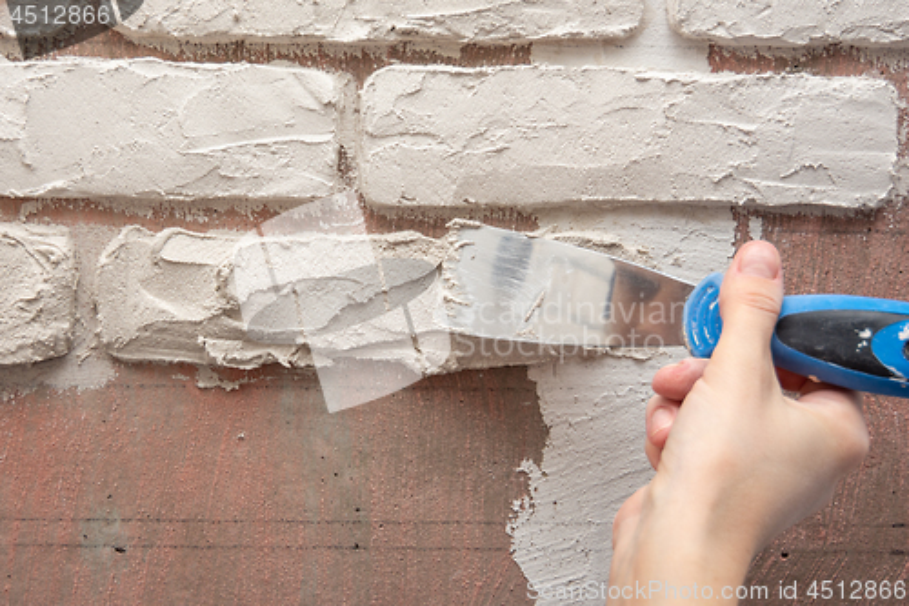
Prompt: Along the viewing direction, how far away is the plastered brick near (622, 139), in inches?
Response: 11.1

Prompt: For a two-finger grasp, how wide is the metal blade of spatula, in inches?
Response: 1.7

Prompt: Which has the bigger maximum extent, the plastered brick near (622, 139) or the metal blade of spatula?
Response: plastered brick

